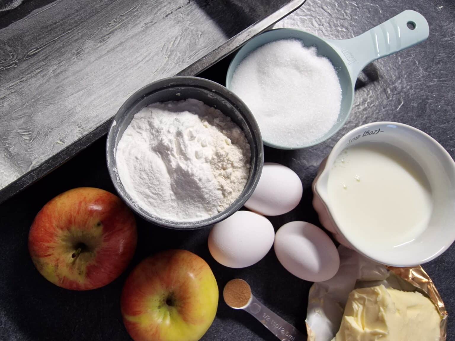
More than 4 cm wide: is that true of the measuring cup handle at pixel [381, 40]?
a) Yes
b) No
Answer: b
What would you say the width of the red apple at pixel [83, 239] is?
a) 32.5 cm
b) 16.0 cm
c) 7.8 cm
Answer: c
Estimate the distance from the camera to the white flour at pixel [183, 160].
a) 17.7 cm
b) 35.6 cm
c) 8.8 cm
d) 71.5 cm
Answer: b
